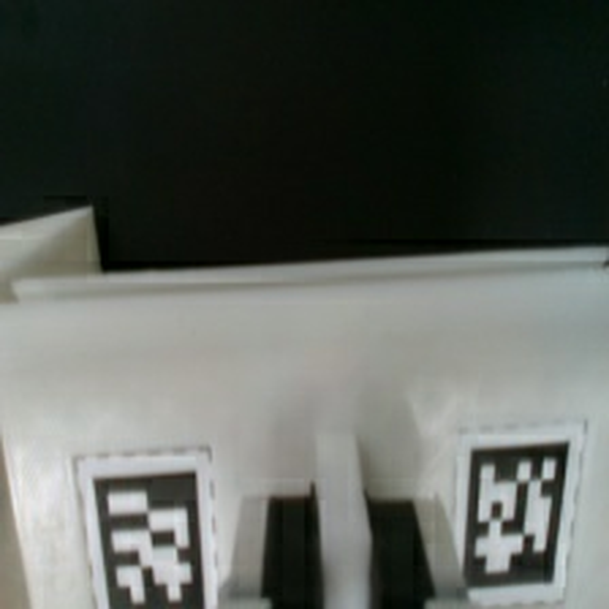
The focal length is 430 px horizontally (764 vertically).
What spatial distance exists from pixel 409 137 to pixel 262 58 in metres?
0.046

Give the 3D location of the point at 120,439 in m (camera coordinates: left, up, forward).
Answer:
(0.050, -0.021, 0.116)

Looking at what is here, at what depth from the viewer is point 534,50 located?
0.130 metres

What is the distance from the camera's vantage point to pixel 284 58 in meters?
0.127

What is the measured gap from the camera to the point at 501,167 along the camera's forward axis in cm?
13.5

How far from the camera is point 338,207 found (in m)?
0.135

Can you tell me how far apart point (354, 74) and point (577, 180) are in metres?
0.074

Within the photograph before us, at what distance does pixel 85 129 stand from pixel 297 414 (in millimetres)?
78

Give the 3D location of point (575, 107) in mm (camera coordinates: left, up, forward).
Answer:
(-82, 34, 133)

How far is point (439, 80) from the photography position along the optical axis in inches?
5.11

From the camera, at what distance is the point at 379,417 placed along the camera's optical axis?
0.116 meters

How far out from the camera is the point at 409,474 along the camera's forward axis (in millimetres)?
120

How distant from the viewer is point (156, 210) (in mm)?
132

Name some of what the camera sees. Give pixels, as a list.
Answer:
- white cabinet panel (327, 341)

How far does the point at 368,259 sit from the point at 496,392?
0.140 ft
